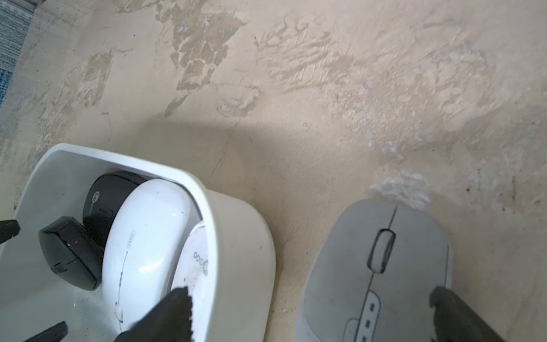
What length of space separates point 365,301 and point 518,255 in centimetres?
7.3

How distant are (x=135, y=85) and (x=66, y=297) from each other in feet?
0.691

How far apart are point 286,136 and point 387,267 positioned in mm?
114

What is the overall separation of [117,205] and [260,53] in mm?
171

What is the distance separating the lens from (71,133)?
43.2 cm

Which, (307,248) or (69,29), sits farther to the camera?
(69,29)

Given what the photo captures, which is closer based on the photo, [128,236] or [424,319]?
[424,319]

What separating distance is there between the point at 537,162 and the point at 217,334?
0.164m

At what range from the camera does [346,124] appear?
184 millimetres

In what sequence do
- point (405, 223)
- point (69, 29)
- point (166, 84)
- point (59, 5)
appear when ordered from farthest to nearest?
point (59, 5), point (69, 29), point (166, 84), point (405, 223)

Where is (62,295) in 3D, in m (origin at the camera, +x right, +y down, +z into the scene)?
(-0.189, 0.104, 0.303)

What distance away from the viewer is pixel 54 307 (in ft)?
0.977

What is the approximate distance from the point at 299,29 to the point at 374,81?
0.083 metres

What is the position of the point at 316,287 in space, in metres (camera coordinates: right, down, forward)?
(0.021, 0.050, 0.138)

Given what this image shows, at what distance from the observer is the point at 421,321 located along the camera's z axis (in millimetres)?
114

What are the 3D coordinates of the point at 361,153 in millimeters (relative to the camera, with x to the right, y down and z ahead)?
(55, -10, 174)

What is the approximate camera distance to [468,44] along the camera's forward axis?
0.147 meters

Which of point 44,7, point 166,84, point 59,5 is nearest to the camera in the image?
point 166,84

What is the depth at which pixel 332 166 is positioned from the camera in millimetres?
185

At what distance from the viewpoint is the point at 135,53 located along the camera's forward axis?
0.378 m

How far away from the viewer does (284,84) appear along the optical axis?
22.3cm

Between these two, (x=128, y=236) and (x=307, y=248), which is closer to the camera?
(x=307, y=248)

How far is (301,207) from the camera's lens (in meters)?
0.194
